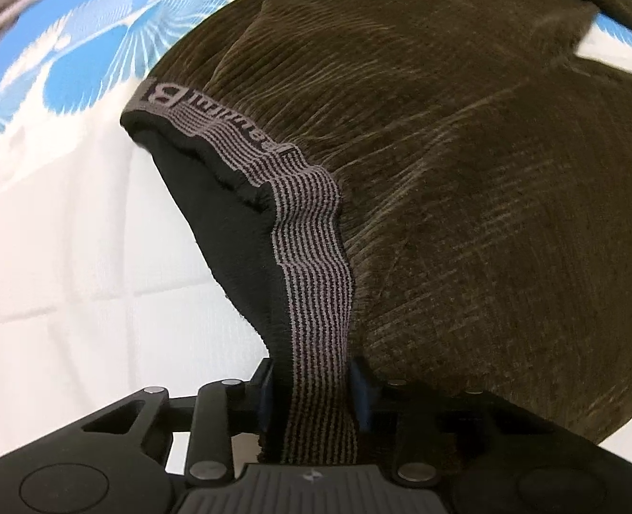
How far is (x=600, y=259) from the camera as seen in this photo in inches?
6.14

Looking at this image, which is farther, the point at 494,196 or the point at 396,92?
the point at 396,92

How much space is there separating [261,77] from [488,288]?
0.626ft

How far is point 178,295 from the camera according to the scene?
0.207m

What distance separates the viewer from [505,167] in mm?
175

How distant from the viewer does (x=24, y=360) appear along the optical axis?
0.215 meters

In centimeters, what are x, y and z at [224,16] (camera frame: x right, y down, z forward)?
(-7.6, -20.4, 24.1)

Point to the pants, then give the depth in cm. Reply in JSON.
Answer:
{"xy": [491, 192], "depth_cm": 17.2}

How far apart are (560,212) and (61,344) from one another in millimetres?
347

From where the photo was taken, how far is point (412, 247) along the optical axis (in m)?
0.167

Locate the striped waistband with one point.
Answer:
(312, 258)

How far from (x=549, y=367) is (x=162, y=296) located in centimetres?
22.9

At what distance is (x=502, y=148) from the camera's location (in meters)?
0.177

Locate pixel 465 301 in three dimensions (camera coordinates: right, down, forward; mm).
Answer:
(72, 21, 159)

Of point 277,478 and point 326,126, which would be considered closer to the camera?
point 277,478

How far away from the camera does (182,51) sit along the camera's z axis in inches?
9.17

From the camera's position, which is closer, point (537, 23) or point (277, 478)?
point (277, 478)

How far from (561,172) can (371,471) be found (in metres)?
0.199

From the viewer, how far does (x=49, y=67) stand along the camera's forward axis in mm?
329
